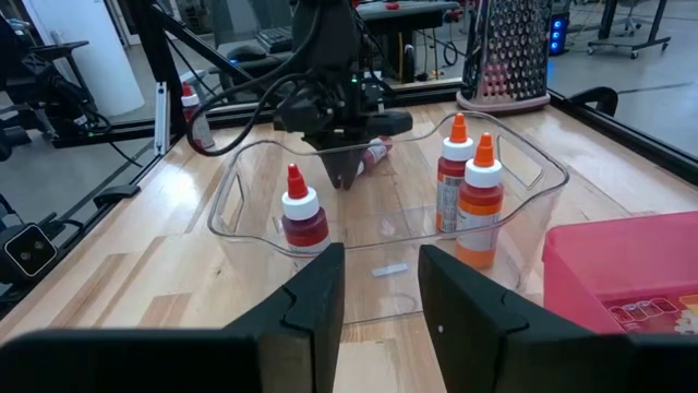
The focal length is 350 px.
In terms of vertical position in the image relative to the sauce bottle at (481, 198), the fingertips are further down.
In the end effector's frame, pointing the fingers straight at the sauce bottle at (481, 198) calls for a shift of 9.3 centimetres right and 4.2 centimetres down.
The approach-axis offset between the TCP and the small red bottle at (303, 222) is 13.9 centimetres.
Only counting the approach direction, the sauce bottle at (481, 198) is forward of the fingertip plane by 16.5 centimetres.
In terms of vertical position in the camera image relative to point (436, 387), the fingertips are further up.
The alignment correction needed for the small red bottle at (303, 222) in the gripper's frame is 4.4 centimetres left and 5.1 centimetres down.
